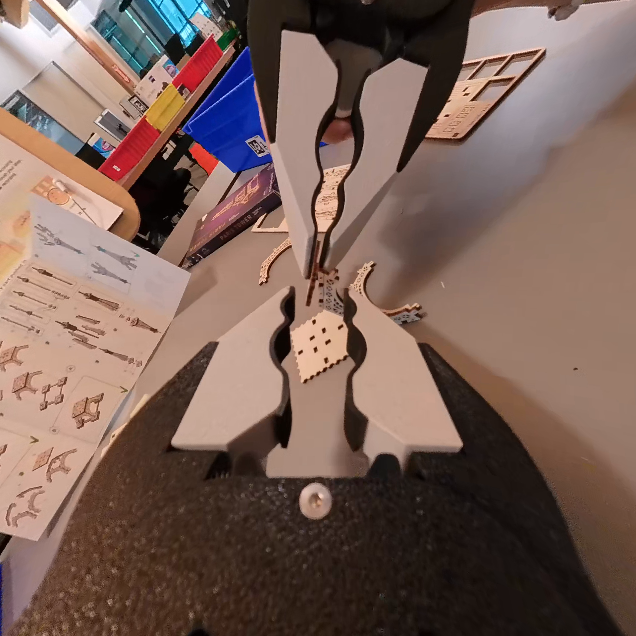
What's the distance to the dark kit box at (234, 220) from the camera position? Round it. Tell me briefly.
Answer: Its depth is about 0.35 meters.
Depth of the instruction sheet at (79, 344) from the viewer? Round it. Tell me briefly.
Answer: That's 0.32 meters.
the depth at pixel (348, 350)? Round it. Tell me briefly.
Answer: Roughly 0.11 meters.
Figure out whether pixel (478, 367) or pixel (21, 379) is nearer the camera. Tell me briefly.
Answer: Looks like pixel (478, 367).
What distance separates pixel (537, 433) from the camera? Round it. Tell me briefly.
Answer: The depth is 0.11 meters.
